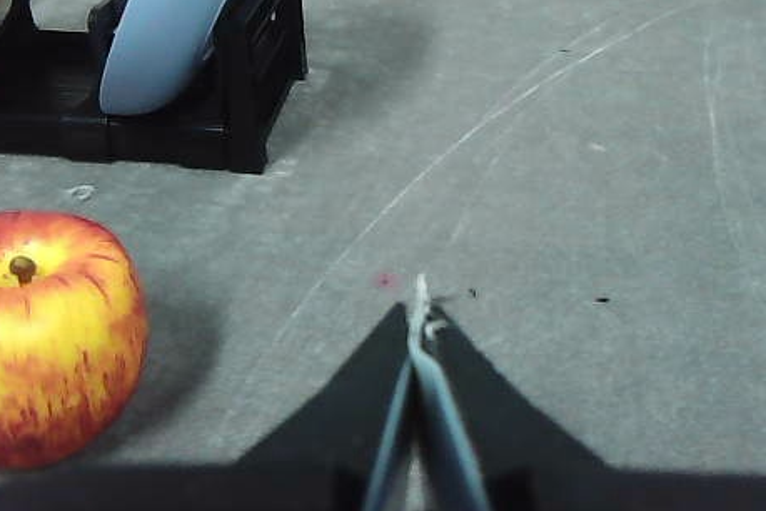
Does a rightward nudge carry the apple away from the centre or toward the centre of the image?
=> Toward the centre.
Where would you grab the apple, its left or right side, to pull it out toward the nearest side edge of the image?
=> Left.
